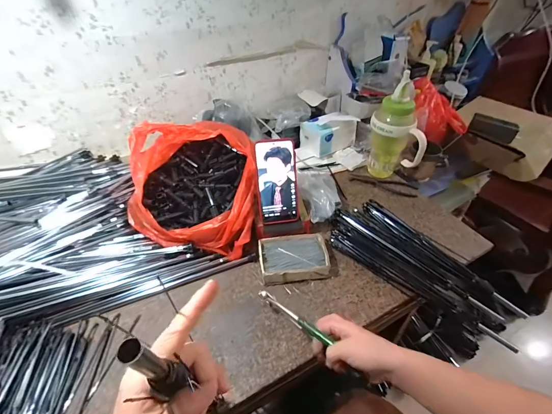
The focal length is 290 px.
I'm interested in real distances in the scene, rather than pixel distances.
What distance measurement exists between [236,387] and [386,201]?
0.532 m

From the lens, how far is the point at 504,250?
134.9 centimetres

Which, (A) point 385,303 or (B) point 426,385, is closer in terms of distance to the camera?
(B) point 426,385

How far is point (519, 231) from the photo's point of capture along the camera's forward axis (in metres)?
1.242

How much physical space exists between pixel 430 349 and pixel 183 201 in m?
1.131

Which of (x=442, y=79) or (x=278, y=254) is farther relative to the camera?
(x=442, y=79)

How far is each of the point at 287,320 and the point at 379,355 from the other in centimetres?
17.3

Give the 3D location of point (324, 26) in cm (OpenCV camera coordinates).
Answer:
(14.3, -53.6, 83.1)

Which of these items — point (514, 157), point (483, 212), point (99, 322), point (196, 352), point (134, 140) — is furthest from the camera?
point (483, 212)

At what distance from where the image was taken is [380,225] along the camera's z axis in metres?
0.636

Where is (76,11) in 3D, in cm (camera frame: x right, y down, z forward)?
(-39.1, -38.6, 57.1)

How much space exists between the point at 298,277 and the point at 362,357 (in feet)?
0.626

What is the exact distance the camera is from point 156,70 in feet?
2.315

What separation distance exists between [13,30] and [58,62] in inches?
3.06

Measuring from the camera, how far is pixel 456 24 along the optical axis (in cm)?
106.2

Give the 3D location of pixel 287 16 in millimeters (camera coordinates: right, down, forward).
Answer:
(33, -518, 764)

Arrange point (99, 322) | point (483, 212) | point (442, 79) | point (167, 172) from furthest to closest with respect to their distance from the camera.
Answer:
point (483, 212) > point (442, 79) > point (167, 172) > point (99, 322)

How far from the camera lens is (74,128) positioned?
70.4 centimetres

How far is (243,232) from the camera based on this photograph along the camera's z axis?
1.897 feet

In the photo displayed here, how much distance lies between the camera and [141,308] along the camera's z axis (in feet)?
1.722

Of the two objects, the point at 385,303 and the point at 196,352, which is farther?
the point at 385,303

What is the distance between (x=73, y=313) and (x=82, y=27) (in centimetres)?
55.3

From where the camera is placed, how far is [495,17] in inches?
44.61
